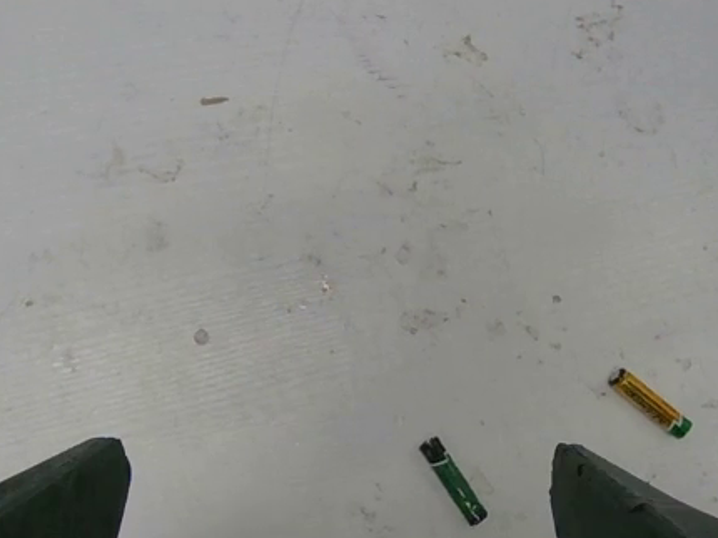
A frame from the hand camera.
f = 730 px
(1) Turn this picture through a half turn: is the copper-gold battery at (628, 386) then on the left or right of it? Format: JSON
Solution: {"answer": "left"}
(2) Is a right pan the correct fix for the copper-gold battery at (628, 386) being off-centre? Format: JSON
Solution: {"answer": "yes"}
